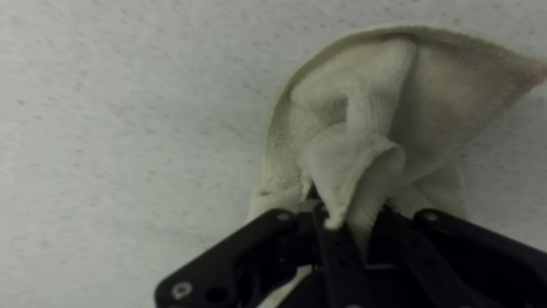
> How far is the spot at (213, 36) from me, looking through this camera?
Roughly 14cm.
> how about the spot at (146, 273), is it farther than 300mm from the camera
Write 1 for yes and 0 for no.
0
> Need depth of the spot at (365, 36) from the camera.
Roughly 14cm from the viewpoint.
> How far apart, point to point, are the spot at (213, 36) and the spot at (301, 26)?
I get 4cm.
